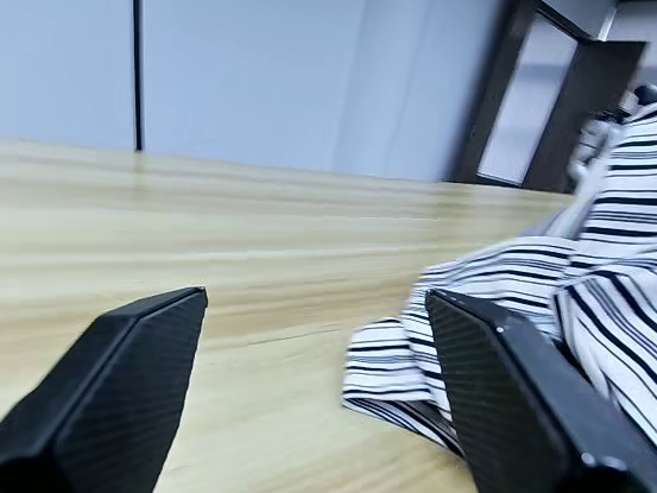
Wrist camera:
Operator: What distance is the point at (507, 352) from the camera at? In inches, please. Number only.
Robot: 2.4
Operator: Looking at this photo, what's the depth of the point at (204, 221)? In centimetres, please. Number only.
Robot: 40.0
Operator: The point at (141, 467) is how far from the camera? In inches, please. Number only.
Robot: 2.5
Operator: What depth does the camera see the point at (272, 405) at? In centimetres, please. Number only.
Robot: 16.8
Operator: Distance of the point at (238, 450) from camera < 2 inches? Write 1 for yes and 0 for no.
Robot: 0
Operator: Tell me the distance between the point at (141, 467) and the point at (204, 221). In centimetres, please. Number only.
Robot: 35.9
